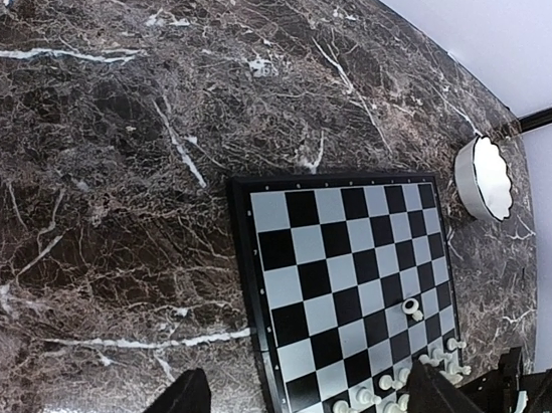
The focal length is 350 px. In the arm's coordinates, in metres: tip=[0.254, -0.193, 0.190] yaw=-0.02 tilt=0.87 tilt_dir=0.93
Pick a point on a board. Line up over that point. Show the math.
Board: pixel (335, 249)
Going straight down, the gripper lands at: (170, 326)
Gap right in the image ~ 0.144 m
Gap up in the image ~ 0.067 m
Image right, in the arm's axes = (cos(yaw), sin(yaw)) = (cos(-0.02), sin(-0.02)) = (1.000, -0.020)
Image up, in the arm's axes = (-sin(yaw), cos(yaw)) = (0.020, 1.000)
Move = gap right * image right + gap up * image up = 0.144 * (1.000, -0.020) + 0.067 * (0.020, 1.000) = (0.145, 0.064) m
Goal = tip + move = (0.254, -0.193) + (0.145, 0.064) = (0.399, -0.129) m
Distance to move = sqrt(0.145**2 + 0.064**2) = 0.158 m
Lined up before the move (within 0.02 m)? 0.158 >= 0.02, so no
